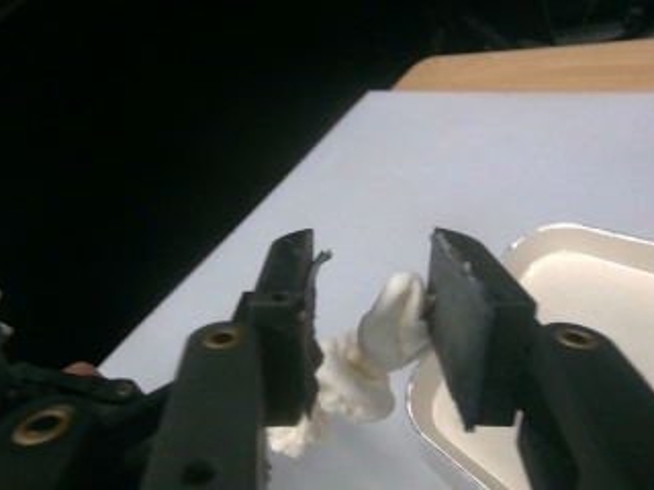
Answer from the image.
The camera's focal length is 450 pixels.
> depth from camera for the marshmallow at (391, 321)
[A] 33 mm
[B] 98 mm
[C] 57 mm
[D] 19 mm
B
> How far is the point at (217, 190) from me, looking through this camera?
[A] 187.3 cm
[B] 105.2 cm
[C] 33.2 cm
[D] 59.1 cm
B
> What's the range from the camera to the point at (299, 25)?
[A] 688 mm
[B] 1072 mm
B
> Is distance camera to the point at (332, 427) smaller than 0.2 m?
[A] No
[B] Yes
A
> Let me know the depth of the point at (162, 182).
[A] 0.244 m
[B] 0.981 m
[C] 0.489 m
B
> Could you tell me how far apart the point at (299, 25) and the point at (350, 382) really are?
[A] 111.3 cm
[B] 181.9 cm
A
